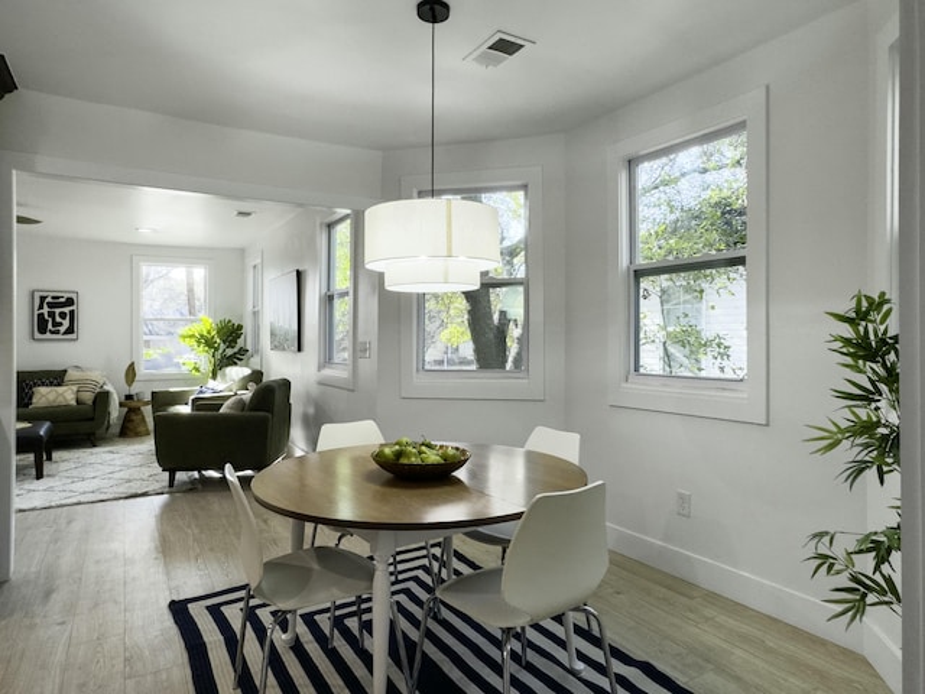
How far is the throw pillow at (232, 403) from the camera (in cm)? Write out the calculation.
Edge pixels: (220, 408), (248, 401)
True size ~ 23.3 cm
Size in the image = sqrt((248 - 220)**2 + (408 - 401)**2) = 29 px
Focal length ~ 580 px
Distance from the camera = focal length * true size / size in the image = 580 * 23.3 / 29 = 466.0 cm
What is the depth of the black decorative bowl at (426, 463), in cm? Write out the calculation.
Edge pixels: (371, 457), (470, 457)
True size ~ 33.7 cm
Size in the image = 470 - 371 = 99 px
Distance from the camera = focal length * true size / size in the image = 580 * 33.7 / 99 = 197.4 cm
